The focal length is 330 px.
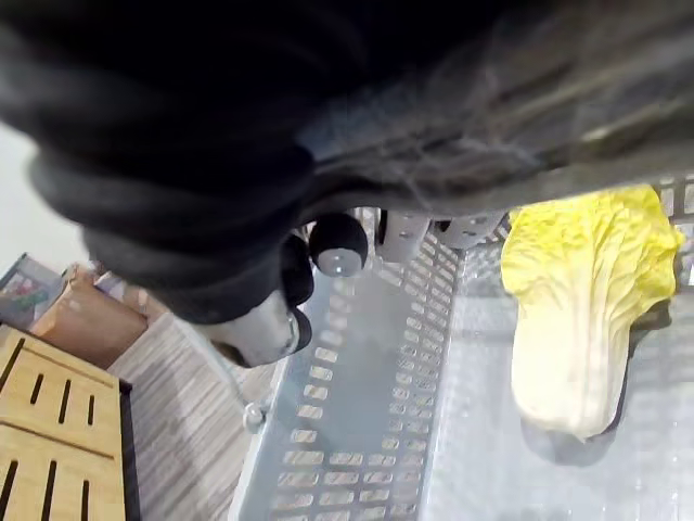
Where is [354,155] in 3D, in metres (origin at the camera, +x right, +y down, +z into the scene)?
(0.003, -0.023, 0.063)

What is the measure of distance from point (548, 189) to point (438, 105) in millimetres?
28

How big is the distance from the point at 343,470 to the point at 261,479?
0.212 feet

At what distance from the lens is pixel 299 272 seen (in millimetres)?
100

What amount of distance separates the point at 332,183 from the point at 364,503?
239 millimetres

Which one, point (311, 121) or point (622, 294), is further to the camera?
point (622, 294)

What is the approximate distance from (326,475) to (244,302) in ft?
0.580

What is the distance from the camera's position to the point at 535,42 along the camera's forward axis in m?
0.044

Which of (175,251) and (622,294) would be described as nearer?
(175,251)

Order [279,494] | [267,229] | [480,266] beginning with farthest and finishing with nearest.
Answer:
[480,266], [279,494], [267,229]

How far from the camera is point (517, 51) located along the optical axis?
45 mm

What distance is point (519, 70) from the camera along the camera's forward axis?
0.047m

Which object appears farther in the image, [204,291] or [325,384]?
[325,384]

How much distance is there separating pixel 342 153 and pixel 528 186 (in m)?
0.036

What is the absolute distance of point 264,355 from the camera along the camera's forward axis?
99 millimetres

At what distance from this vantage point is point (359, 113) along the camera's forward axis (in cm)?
5.7

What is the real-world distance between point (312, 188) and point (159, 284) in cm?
3.7

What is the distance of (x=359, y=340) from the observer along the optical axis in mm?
232

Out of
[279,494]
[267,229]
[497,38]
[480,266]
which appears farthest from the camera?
[480,266]

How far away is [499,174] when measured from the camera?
6.3 centimetres

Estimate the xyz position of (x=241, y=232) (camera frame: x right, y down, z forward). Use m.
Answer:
(-0.018, -0.008, 0.062)

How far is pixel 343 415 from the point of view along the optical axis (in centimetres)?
21.9

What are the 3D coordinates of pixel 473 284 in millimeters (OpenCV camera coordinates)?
(130, 10, 319)
